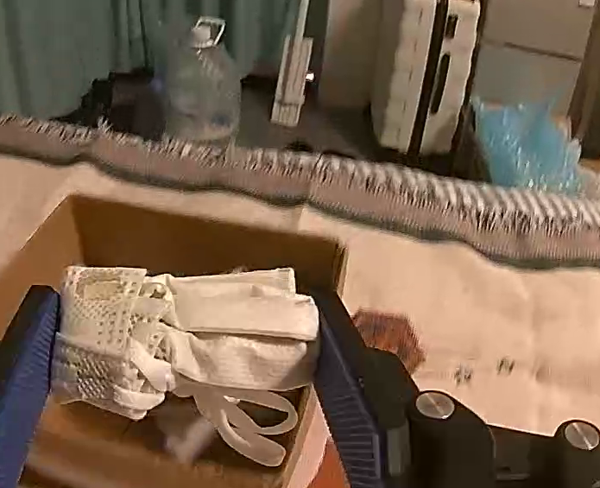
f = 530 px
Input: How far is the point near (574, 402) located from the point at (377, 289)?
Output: 21.0 cm
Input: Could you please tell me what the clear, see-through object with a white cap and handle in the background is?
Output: It is a large plastic water bottle.
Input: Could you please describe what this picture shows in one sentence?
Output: A gripper with dark blue jaws holds a bundle of white fabric with loose straps over an open cardboard box on a cream cloth with a fringed edge, with various household items on the floor behind.
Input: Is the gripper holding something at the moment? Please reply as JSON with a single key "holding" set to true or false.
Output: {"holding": true}
